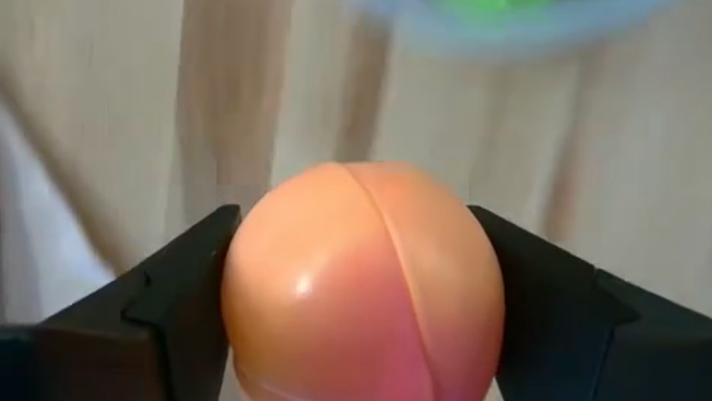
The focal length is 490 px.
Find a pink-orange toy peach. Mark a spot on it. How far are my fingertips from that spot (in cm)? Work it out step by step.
Where the fingertips would meet: at (361, 234), depth ≈ 11.0 cm
Pink-orange toy peach: at (364, 308), depth ≈ 7.3 cm
Ahead = object depth − fingertip depth = 7.3 − 11.0 = -3.7 cm
Right of the fingertips ≈ -0.3 cm
Down from the fingertips ≈ 0.5 cm
Total distance = √(ahead² + right² + down²) = √((-3.7)² + (-0.3)² + 0.5²) = 3.7 cm
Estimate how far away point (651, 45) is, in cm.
22.0
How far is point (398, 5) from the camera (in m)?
0.203
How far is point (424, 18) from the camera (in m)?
0.206
